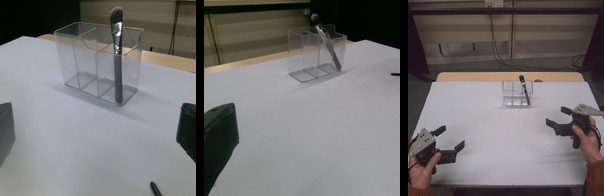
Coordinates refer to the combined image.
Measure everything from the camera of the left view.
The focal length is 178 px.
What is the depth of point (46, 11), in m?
1.074
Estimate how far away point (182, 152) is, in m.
0.197
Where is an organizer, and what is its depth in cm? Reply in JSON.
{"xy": [99, 61], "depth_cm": 24.9}
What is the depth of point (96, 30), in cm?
29.1
